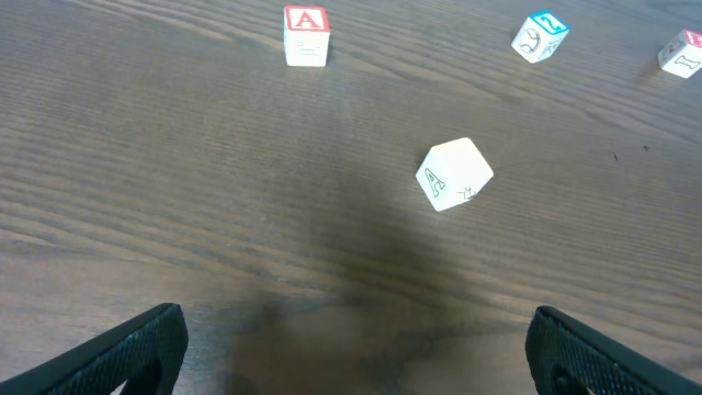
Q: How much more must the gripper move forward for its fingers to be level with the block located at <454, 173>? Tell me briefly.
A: 12.0 cm forward.
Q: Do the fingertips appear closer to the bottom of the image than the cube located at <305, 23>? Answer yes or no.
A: Yes.
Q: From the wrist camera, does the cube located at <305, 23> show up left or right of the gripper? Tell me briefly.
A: I'd say left.
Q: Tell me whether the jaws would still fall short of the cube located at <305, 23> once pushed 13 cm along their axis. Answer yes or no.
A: yes
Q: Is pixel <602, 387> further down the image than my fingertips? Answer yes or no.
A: Yes.
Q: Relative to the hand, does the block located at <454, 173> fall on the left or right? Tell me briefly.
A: Should be right.
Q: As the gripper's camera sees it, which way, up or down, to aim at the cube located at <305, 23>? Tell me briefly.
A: Needs to go up.
